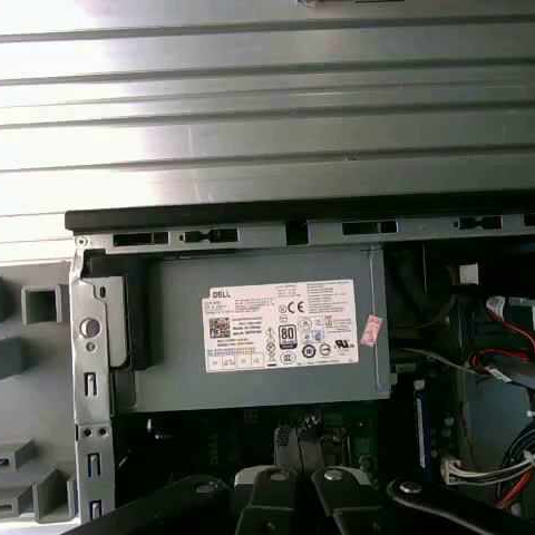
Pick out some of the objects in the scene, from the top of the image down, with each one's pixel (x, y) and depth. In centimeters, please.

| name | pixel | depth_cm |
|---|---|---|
| red wire | [475, 363] | 33.9 |
| gray plastic panel | [181, 381] | 22.2 |

